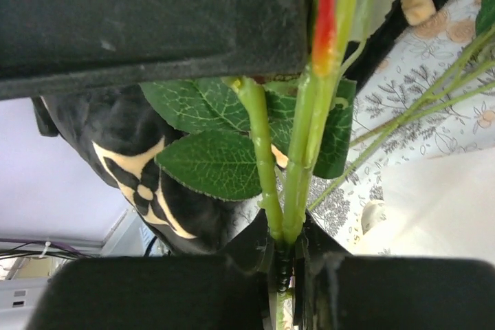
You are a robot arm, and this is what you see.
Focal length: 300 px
[request] how much further does the gripper need to advance to be level with the paper at x=482, y=204
Give it in centimetres.
[reply] 5.2 cm.
[request] Estimate the distance between the fingertips and the stem at x=249, y=91. Give it in centimetres.
[reply] 7.9 cm.
[request] The paper at x=482, y=204 sits on which side of the fingers, left or right?
[reply] Right.
